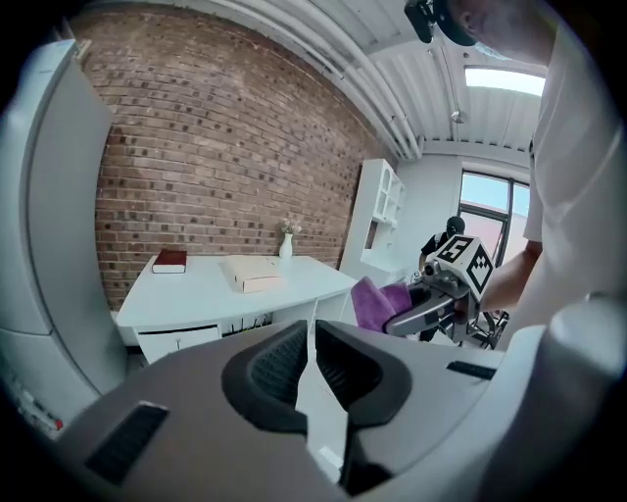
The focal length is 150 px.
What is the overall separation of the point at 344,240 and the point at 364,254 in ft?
1.088

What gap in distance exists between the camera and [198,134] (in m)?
0.616

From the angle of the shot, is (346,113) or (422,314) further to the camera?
(346,113)

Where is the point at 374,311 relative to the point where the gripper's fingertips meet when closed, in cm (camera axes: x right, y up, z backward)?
(7.8, -3.4, -8.3)

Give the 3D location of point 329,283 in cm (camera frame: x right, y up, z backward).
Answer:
(9.7, -21.2, -89.6)

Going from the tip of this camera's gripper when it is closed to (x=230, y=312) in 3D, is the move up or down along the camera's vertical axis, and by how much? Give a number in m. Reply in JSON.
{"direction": "down", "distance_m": 0.168}

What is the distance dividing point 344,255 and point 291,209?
88.8 centimetres

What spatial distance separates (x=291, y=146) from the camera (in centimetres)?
103.8

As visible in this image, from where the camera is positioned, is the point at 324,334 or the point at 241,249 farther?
the point at 241,249

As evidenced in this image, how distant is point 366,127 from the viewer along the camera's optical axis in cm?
155.1

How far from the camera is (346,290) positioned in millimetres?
890

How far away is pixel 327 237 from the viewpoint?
1.632 m

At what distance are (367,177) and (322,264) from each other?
1.125 m

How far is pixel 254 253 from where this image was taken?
1106mm

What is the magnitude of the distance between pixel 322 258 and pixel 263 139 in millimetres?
1271

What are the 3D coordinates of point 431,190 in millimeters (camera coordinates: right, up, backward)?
(2016, 1010, -2055)

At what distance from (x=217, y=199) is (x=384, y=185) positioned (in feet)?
5.518

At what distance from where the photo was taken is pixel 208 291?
52.9 cm

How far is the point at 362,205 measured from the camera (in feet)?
5.258

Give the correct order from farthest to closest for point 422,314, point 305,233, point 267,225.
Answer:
point 305,233 > point 267,225 > point 422,314

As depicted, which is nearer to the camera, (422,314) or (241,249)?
(422,314)

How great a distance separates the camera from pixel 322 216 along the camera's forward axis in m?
1.487

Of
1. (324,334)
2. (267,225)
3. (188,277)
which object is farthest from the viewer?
(267,225)

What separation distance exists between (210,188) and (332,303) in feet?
3.763

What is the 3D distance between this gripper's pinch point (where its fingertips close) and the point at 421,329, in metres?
0.159

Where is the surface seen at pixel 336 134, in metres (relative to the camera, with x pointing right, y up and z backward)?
(0.231, 1.169, -1.283)

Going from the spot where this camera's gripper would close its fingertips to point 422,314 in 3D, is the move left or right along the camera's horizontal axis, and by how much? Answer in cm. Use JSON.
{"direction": "right", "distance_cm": 13.5}
